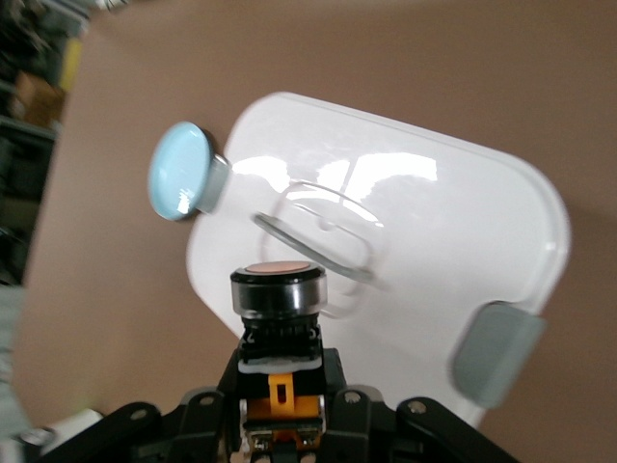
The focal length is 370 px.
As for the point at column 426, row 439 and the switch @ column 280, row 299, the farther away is the switch @ column 280, row 299.
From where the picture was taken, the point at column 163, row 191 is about 28.4in away.
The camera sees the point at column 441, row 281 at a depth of 9.9in.
